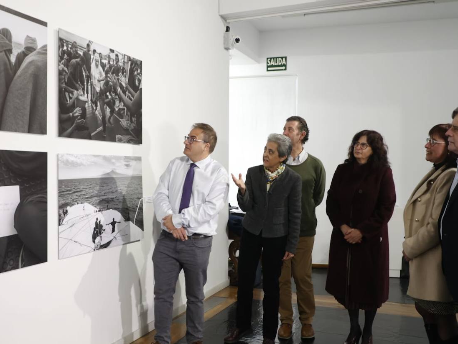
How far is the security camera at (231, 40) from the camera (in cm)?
535.5
